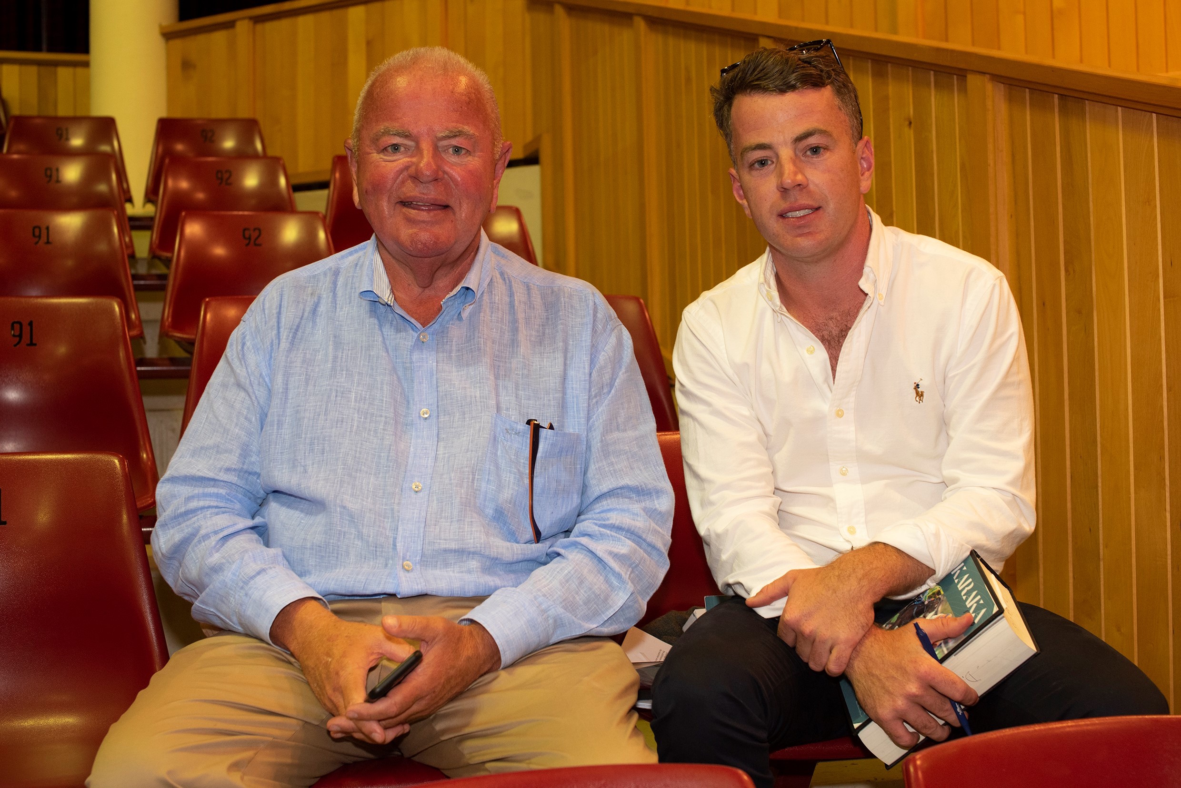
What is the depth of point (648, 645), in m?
1.547
